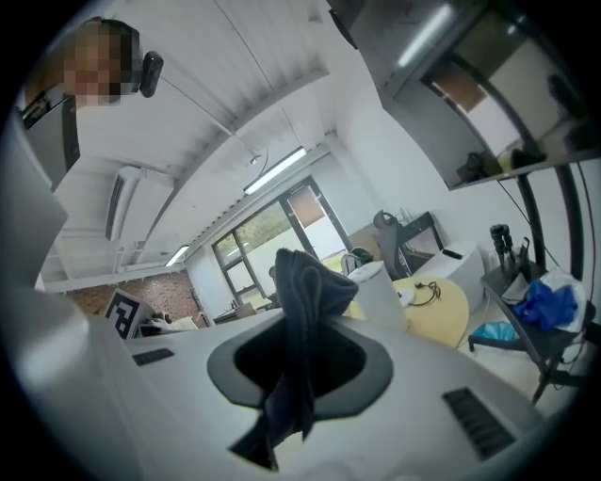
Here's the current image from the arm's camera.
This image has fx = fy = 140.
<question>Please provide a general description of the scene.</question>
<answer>The photo shows a bright indoor workspace with white walls, a white ceiling and large windows, seen through a wide-angle lens. Dark folded material stands in the foreground in front of a white surface, with tables and assorted equipment behind it. A large screen is mounted at the upper right, and a person with a blurred face appears at the upper left.</answer>
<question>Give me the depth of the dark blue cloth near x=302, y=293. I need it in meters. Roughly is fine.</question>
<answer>0.1 m</answer>
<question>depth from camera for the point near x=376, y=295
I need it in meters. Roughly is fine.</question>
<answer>0.4 m</answer>
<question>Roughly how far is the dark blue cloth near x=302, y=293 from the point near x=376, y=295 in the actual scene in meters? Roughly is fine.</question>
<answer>0.4 m</answer>
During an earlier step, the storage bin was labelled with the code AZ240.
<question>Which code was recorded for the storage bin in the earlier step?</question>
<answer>The storage bin was labelled with the code AZ240.</answer>
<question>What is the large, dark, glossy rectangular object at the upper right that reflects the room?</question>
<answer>A display screen.</answer>
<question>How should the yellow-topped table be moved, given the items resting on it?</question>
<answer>Clear it first, then move it slowly.</answer>
